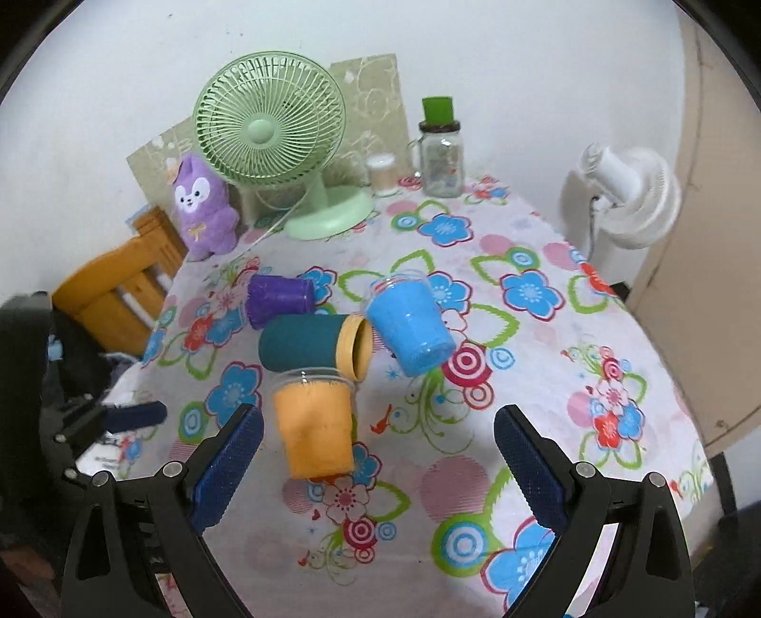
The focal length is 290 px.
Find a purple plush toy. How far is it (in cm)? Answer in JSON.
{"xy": [202, 209], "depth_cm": 45.5}
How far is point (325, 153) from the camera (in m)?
0.357
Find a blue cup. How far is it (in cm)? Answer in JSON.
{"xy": [409, 326], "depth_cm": 25.7}
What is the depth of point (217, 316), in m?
0.403
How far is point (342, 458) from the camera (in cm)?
20.7
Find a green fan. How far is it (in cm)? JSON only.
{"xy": [271, 129], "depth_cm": 29.0}
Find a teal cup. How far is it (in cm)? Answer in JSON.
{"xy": [305, 343], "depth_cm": 26.8}
